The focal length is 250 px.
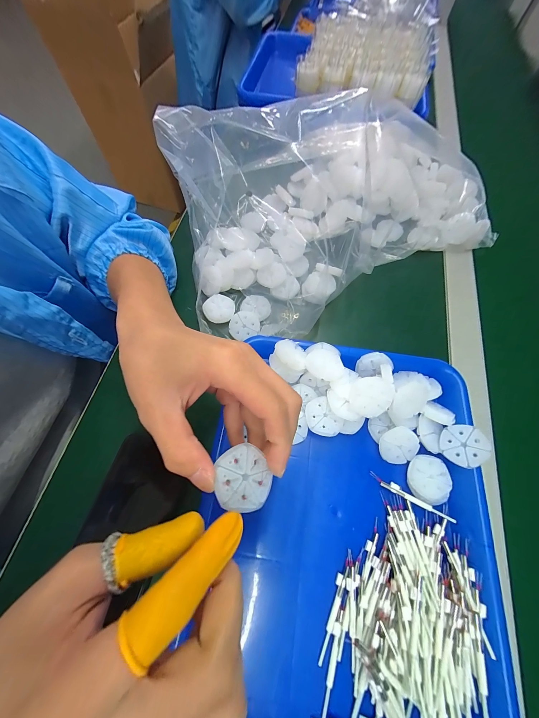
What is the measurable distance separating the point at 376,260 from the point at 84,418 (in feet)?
1.333

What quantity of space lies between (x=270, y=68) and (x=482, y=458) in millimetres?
855

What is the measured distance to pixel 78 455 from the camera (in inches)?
10.15

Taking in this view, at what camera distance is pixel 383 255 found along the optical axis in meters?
0.355

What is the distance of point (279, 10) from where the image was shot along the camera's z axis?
0.722 m

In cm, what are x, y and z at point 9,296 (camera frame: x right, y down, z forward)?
(-19.5, -4.7, 18.9)

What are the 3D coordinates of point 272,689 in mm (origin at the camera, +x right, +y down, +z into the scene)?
(2, 254, 193)

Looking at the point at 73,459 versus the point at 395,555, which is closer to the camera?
the point at 395,555

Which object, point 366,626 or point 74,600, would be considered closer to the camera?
point 74,600

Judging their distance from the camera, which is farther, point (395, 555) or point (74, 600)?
point (395, 555)

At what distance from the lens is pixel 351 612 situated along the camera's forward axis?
0.675 ft

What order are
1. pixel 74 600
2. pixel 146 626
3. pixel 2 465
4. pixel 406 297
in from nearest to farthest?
pixel 146 626 < pixel 74 600 < pixel 2 465 < pixel 406 297

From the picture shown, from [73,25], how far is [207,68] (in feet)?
1.715

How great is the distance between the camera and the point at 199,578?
4.45 inches

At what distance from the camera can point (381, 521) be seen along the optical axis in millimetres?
234

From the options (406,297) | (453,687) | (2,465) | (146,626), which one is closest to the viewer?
(146,626)

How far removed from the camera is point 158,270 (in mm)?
293

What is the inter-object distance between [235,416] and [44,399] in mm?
235

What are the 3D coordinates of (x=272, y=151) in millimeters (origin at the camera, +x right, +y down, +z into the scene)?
(4, -252, 306)

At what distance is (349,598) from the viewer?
0.685 feet

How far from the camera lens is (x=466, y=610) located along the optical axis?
0.648 ft

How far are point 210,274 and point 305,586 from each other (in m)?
0.337

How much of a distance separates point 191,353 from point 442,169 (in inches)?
18.04
